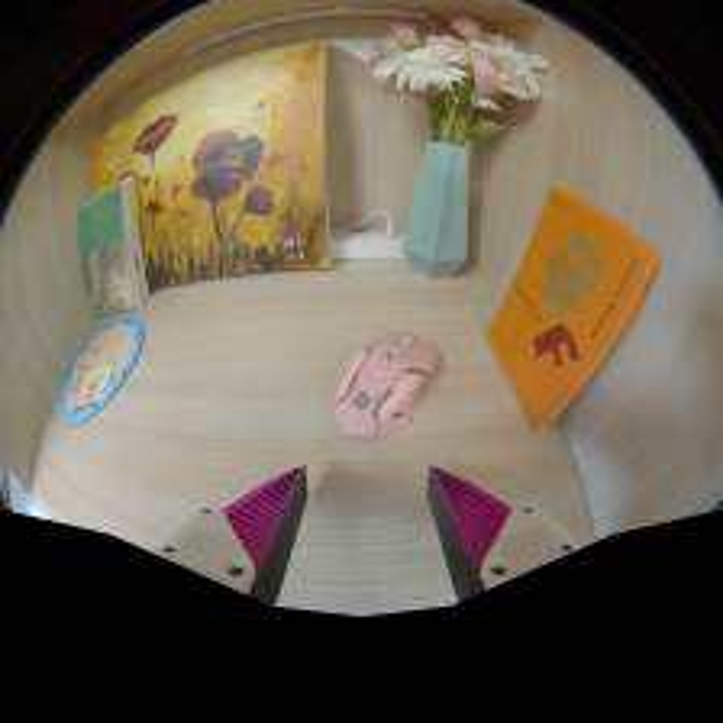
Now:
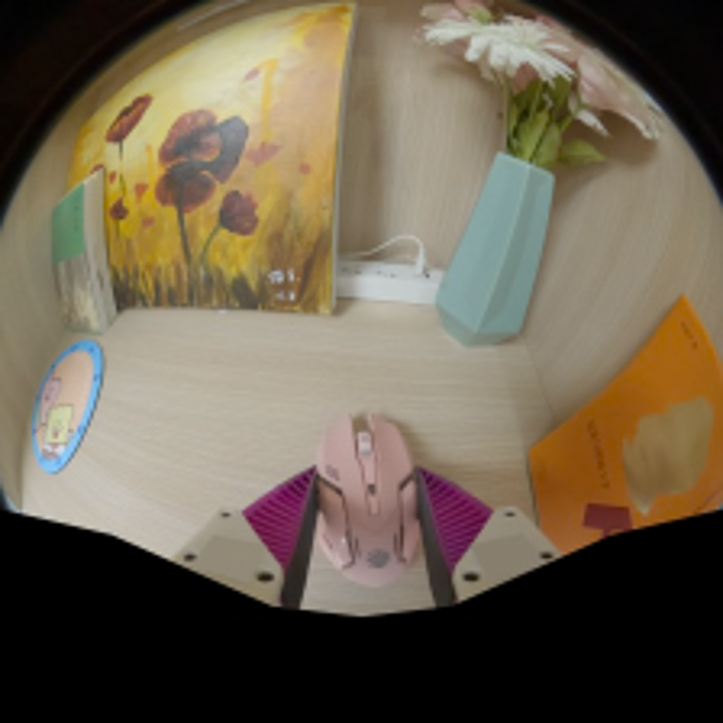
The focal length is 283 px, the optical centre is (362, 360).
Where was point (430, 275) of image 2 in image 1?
[398, 237]
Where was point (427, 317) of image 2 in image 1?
[400, 266]
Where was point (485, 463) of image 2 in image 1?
[454, 340]
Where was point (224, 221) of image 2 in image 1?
[249, 207]
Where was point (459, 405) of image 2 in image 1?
[429, 309]
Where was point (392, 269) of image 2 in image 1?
[370, 236]
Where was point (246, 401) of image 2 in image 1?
[276, 321]
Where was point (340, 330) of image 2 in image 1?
[337, 276]
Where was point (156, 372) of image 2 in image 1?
[198, 319]
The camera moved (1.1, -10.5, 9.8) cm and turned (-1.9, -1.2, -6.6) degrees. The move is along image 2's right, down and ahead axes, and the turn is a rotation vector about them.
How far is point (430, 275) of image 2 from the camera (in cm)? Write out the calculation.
In image 1: (398, 237)
Lens distortion: too large to triangulate
Estimated depth ≈ 32.6 cm
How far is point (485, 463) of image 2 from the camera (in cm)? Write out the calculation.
In image 1: (454, 340)
Lens distortion: too large to triangulate
Estimated depth ≈ 20.6 cm
